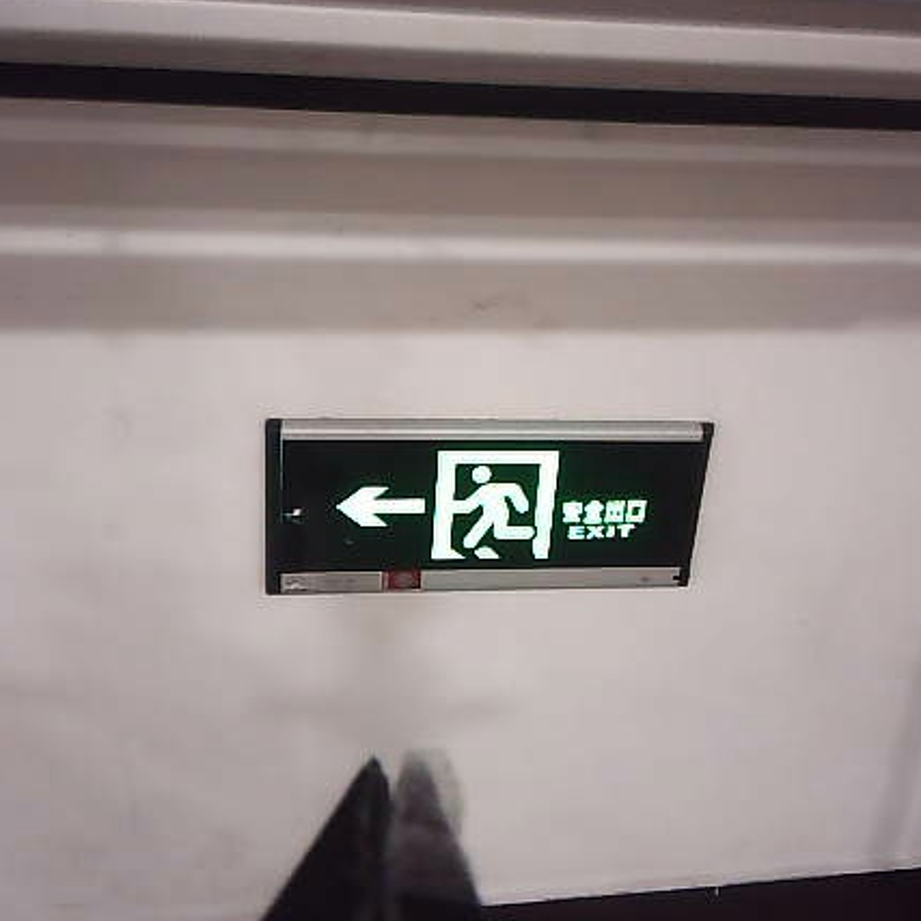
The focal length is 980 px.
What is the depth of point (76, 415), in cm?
75.2
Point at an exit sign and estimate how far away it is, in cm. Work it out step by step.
Position in the image: (581, 531)
Opposite edges: (268, 506), (697, 506)
Size in the image = 697 - 268 = 429 px
Physical size ~ 36.5 cm
Depth = focal length * physical size / size in the image = 980 * 36.5 / 429 = 83.4 cm
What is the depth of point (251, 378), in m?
0.76
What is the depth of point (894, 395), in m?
0.81
